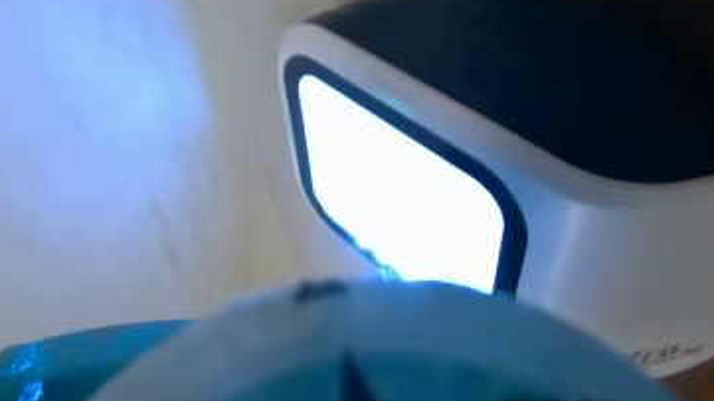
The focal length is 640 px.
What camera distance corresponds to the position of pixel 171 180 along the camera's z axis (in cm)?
25.4

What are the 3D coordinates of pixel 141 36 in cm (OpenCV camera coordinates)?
(-7.0, -5.3, 20.0)

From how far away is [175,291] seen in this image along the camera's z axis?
31.1 cm

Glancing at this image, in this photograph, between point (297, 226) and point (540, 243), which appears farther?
point (297, 226)

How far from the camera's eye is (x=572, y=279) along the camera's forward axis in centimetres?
14.4

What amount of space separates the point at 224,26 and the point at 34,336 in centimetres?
17.8

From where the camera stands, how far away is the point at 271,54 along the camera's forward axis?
231 mm

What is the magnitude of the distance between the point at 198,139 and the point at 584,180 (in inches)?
6.20

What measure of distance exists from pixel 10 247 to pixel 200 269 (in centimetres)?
9.0

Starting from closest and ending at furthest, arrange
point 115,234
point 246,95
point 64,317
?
point 246,95, point 115,234, point 64,317

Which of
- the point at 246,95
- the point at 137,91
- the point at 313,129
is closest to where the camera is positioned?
the point at 313,129

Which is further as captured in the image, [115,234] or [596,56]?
[115,234]

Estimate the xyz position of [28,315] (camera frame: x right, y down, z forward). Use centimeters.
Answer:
(-14.6, 5.1, 27.5)

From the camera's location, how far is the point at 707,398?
0.715 feet

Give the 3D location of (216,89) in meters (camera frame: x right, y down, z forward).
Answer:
(-0.052, -0.041, 0.230)

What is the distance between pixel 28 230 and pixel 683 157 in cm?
22.0

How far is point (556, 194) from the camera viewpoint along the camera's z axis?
0.132m

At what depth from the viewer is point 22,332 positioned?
28.1 cm

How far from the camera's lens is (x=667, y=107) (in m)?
0.145

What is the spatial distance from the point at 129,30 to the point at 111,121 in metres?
0.037

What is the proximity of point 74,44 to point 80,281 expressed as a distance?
123mm

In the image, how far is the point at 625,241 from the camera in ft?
0.434

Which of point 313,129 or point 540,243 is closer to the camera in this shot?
point 540,243
